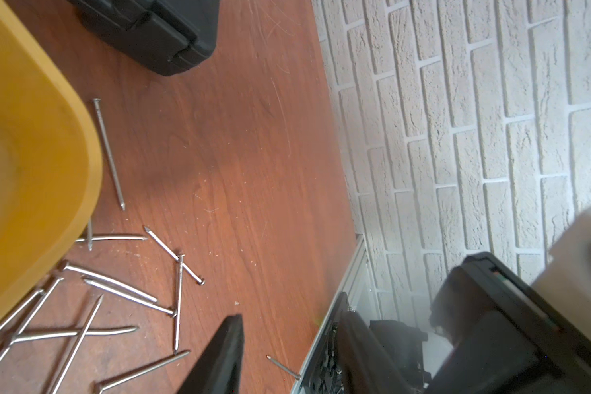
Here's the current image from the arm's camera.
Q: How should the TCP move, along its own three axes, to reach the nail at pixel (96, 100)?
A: 13.7 cm left; 4.5 cm up; 12.4 cm forward.
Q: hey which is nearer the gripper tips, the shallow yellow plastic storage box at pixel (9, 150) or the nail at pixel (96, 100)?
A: The shallow yellow plastic storage box.
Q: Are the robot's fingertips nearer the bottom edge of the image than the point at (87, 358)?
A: No.
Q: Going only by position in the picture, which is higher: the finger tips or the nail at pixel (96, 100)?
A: The nail at pixel (96, 100).
